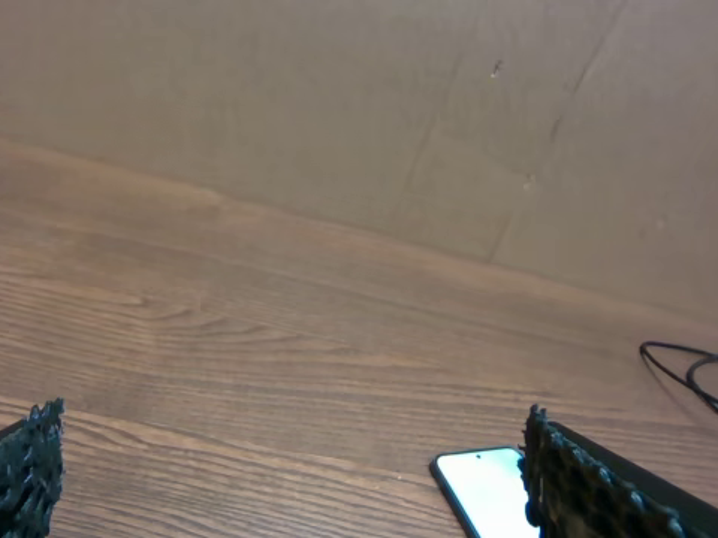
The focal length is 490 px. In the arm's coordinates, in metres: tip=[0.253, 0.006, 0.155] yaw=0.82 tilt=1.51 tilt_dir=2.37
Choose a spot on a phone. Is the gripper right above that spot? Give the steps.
Phone: at (477, 475)
Spot straight below the gripper: below the picture
Gap right in the picture ~ 0.171 m
Gap up in the picture ~ 0.143 m
Picture right, in the arm's axes = (cos(yaw), sin(yaw)) = (cos(0.82), sin(0.82)) = (0.682, 0.731)
Picture up, in the arm's axes = (-sin(yaw), cos(yaw)) = (-0.731, 0.682)
Move = gap right * picture right + gap up * picture up = 0.171 * (0.682, 0.731) + 0.143 * (-0.731, 0.682) = (0.012, 0.223) m
Goal = tip + move = (0.253, 0.006) + (0.012, 0.223) = (0.265, 0.229) m
Distance to move = sqrt(0.012**2 + 0.223**2) = 0.223 m
Lined up (within 0.02 m)? 0.223 >= 0.02, so no
